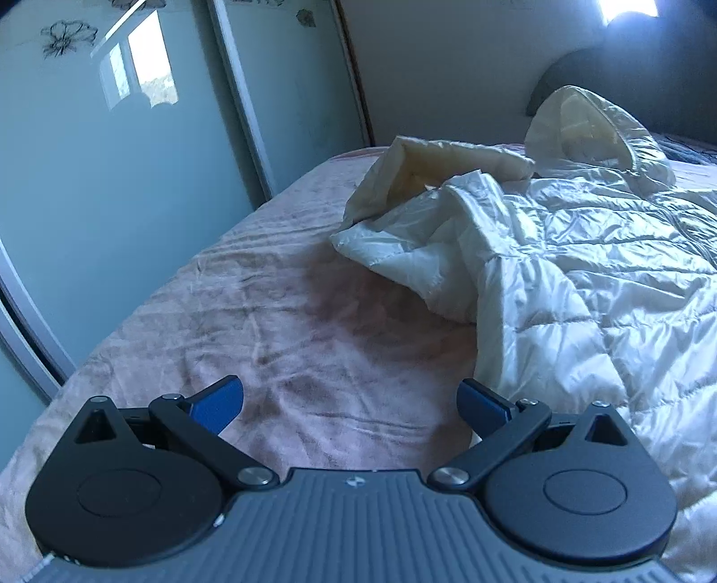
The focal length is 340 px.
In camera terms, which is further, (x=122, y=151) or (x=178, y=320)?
(x=122, y=151)

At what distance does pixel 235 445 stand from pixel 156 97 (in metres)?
0.764

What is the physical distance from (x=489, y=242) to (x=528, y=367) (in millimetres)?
83

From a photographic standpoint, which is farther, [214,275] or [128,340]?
[214,275]

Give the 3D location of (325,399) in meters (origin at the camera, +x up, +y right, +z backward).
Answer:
(-0.053, -0.016, -0.176)

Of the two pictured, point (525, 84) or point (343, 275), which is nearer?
point (343, 275)

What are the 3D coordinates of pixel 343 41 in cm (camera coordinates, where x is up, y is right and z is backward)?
(117.0, -5.0, -116.3)

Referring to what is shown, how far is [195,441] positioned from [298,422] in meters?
0.099

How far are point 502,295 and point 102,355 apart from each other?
12.88 inches

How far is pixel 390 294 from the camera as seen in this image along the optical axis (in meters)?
0.239

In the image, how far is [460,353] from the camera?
0.603 feet

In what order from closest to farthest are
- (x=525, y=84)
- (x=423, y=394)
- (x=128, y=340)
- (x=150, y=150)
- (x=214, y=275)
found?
1. (x=423, y=394)
2. (x=128, y=340)
3. (x=214, y=275)
4. (x=150, y=150)
5. (x=525, y=84)

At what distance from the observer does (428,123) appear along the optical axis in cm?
133.0

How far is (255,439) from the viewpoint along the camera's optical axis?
0.527ft

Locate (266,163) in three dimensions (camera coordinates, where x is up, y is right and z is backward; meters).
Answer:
(0.386, -0.243, -0.851)

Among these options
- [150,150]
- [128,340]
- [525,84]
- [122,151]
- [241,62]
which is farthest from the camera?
[525,84]

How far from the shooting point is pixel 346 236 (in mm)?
276

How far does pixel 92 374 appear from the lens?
0.739ft

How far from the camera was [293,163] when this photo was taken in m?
0.999

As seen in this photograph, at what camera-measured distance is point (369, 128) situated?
143.2 centimetres

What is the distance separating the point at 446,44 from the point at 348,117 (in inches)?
21.91

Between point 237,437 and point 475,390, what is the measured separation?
4.94 inches

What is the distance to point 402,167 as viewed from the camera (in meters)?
0.305
